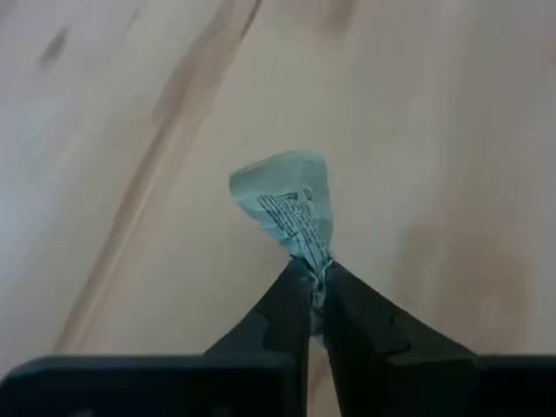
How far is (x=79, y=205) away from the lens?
13.9 centimetres

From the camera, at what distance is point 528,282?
12.0 cm

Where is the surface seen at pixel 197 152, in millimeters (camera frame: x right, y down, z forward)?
(-31, -22, 144)

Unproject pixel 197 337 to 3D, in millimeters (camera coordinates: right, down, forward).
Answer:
(-26, 41, 120)

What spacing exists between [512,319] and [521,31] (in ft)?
0.394

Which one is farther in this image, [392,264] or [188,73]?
[188,73]

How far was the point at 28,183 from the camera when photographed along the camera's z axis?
0.144 m

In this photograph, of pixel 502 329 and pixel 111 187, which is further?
pixel 111 187

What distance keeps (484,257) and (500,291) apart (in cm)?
1.2

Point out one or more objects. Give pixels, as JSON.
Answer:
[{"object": "single sachet", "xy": [284, 202]}]

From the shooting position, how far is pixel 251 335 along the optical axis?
0.210 feet

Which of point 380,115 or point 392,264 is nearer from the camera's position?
point 392,264

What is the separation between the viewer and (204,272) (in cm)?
12.7

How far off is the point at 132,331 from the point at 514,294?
12.4 cm

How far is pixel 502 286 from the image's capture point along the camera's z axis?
0.120m

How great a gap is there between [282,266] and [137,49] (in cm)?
11.6

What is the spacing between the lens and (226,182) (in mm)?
139

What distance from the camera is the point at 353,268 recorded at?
12.5 centimetres
